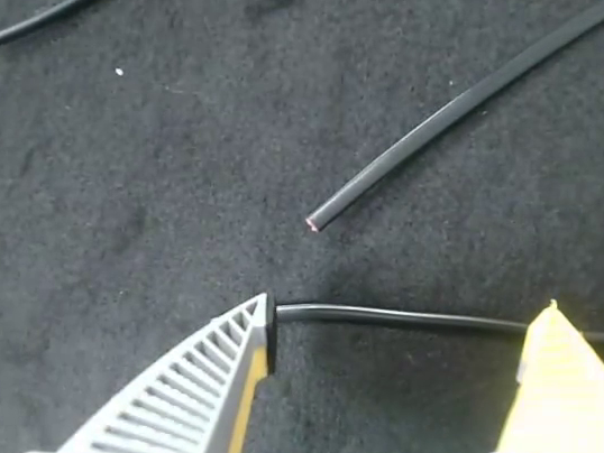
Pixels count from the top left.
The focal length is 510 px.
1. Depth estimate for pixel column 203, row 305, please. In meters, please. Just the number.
0.142
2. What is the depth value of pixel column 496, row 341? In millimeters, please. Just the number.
126
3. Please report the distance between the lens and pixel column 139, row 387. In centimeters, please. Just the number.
9.2
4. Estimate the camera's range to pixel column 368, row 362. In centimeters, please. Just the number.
13.2
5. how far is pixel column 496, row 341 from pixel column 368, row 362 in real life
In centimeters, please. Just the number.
3.2
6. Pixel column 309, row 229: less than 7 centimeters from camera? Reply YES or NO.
NO.
